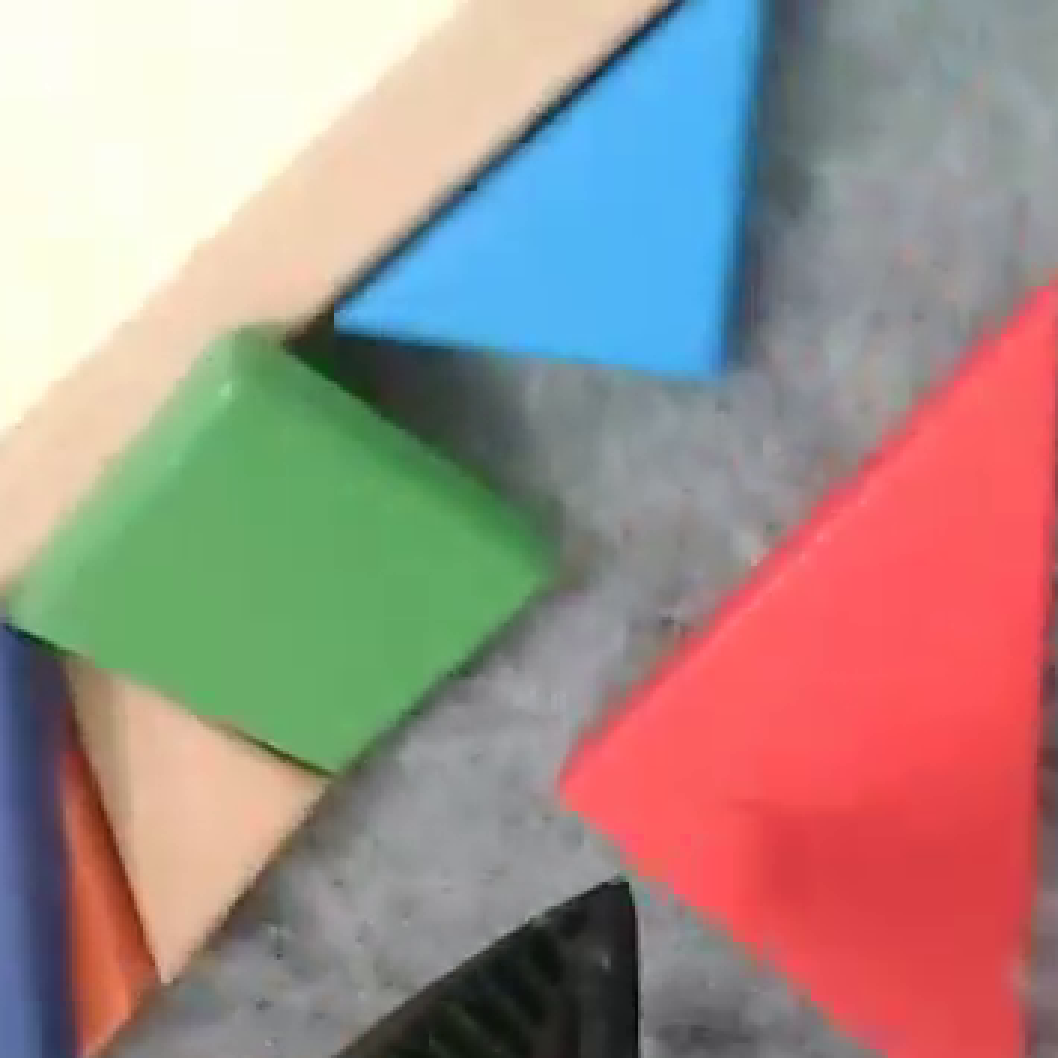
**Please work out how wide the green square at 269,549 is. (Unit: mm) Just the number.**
36

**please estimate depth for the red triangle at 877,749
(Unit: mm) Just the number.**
139

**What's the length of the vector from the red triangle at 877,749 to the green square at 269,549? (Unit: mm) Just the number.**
62

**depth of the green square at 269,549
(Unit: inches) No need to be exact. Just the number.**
5

